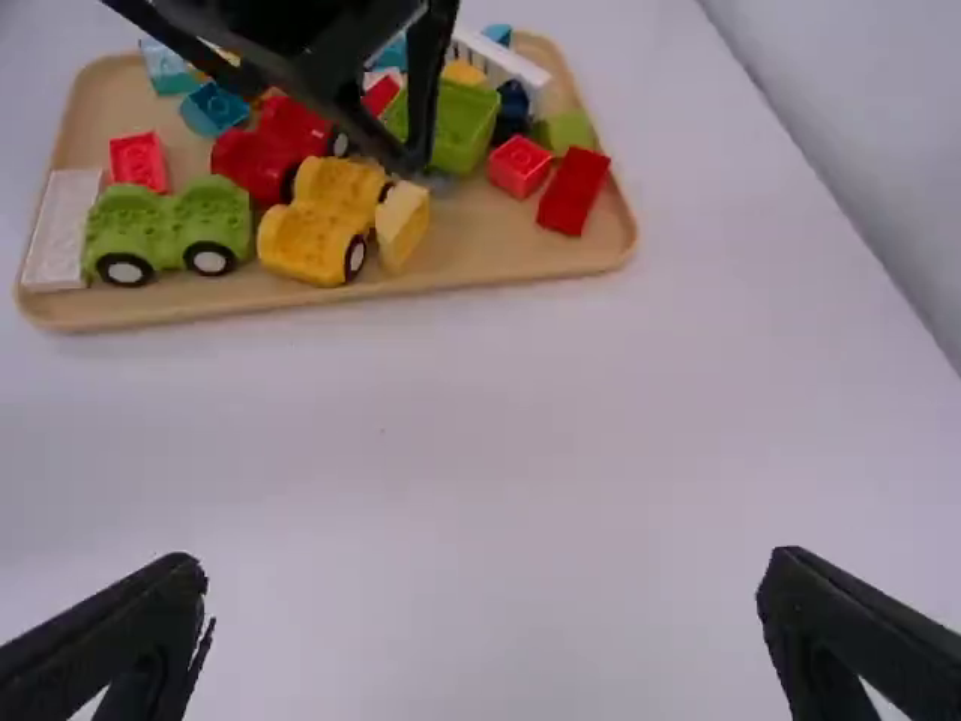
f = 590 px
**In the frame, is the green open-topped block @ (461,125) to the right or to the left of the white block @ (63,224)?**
right

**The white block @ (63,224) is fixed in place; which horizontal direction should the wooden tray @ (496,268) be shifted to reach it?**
left

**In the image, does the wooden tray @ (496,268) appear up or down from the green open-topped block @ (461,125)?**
down

